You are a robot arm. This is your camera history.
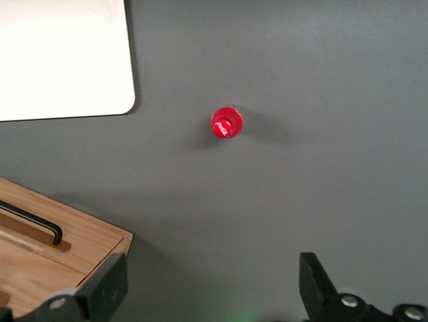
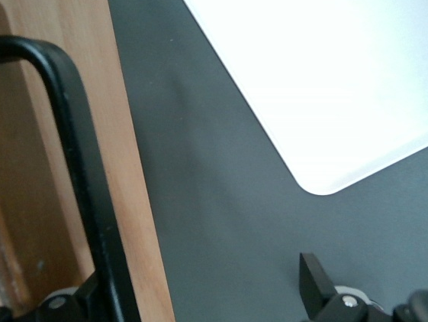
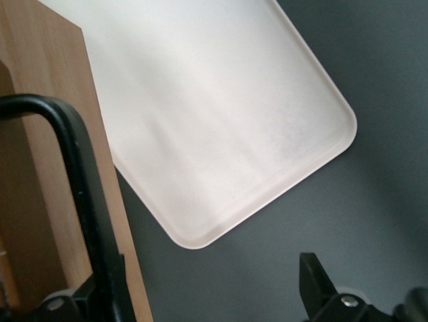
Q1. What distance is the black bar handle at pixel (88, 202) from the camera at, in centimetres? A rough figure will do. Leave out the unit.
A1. 11

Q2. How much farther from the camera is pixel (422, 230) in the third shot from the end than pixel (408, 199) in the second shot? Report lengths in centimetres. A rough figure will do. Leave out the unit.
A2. 25

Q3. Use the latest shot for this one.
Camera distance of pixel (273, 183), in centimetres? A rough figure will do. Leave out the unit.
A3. 36

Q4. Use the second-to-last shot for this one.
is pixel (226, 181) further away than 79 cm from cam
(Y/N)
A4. N

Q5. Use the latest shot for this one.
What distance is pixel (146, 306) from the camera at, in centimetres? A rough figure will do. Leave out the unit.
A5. 22

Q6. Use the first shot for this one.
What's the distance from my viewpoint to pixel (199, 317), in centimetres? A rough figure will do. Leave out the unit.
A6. 71

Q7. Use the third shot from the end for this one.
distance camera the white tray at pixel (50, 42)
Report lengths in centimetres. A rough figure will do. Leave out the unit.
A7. 60

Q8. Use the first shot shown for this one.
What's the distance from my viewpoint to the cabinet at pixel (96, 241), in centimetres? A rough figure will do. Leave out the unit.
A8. 60

